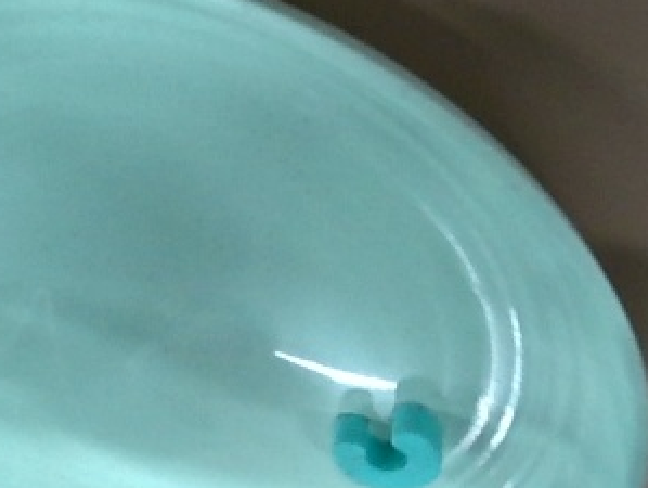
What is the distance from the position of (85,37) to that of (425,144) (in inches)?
2.34

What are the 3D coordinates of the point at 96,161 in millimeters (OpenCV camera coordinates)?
(-42, -16, 161)

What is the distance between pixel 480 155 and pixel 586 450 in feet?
0.230

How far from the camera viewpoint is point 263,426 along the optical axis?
201mm

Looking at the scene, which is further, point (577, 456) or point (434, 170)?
point (577, 456)

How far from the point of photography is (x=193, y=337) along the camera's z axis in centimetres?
18.7

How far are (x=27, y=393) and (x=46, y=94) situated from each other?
8.8 centimetres

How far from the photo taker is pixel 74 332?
194 millimetres

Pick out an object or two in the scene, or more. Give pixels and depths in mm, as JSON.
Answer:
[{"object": "green plate", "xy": [18, 252], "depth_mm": 181}]

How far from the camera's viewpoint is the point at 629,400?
143mm

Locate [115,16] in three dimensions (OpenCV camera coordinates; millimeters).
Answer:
(-33, -37, 139)

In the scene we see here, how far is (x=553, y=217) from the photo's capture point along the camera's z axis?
0.128 metres

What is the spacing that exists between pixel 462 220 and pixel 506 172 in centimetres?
2.5

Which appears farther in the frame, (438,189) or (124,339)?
(124,339)

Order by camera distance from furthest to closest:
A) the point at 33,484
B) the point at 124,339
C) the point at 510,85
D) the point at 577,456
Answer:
the point at 33,484 → the point at 124,339 → the point at 577,456 → the point at 510,85

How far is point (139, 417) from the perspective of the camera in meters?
0.208

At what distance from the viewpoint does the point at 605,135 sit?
140mm

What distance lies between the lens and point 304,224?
0.530ft
